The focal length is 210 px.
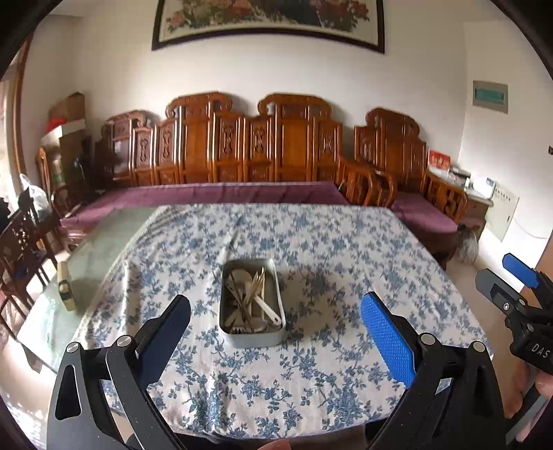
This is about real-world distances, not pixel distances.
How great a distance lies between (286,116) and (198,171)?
0.740 m

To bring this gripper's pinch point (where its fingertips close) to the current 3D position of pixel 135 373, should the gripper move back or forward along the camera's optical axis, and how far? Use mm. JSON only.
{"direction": "back", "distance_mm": 78}

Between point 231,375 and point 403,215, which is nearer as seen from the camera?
point 231,375

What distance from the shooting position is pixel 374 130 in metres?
1.351

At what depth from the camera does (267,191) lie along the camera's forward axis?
4.280 feet

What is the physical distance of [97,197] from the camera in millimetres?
1250

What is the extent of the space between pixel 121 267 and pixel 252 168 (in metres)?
1.124

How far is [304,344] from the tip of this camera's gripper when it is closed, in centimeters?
30.8

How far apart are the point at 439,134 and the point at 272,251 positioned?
6.312ft

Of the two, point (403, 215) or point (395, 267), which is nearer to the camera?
point (395, 267)

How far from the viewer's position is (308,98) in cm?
125.6

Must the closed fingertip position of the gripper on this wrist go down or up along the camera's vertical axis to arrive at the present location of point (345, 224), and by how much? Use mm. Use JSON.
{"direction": "up", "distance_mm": 77}

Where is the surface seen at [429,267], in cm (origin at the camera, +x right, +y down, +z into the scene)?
(50.9, 10.6, 56.7)

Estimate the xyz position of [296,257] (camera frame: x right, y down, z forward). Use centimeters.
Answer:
(5.6, 6.3, 60.3)

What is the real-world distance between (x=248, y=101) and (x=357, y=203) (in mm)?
1028

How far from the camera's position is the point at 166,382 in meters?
0.278

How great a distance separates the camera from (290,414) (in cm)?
25.4

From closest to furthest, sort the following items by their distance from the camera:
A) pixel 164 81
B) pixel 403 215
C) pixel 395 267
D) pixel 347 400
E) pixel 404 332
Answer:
pixel 404 332, pixel 347 400, pixel 395 267, pixel 403 215, pixel 164 81

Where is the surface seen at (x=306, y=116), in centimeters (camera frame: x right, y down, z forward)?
(20.9, -83.3, 131.8)

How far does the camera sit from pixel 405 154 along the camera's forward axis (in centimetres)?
140.2

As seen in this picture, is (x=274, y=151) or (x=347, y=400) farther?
(x=274, y=151)

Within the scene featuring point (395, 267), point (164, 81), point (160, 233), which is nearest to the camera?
point (395, 267)

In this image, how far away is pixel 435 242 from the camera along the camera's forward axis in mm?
1052

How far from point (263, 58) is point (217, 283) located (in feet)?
4.961

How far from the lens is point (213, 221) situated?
75.9cm

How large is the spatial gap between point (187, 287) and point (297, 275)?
28.3cm

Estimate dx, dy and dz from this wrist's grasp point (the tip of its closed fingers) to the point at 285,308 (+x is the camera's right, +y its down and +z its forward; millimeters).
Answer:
(21, 126, 322)
